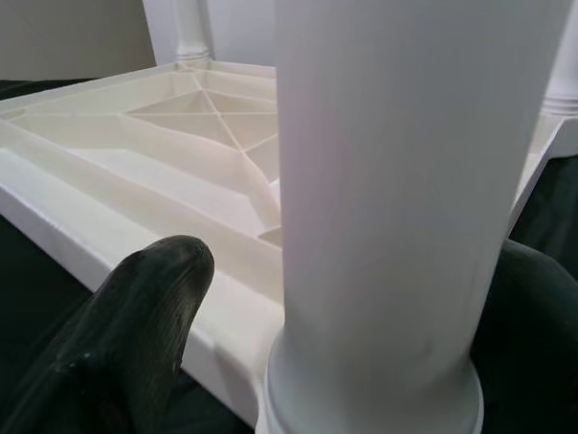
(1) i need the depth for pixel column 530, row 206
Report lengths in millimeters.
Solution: It's 275 millimeters away.
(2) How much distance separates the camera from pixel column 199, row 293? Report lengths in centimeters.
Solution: Estimated at 8.4 centimeters.
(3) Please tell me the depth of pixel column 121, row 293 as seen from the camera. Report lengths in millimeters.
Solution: Estimated at 66 millimeters.
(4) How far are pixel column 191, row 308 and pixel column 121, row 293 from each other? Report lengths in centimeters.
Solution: ~1.8 centimeters
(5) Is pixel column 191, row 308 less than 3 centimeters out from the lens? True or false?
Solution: False
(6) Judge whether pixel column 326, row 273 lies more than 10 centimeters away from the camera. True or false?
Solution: False
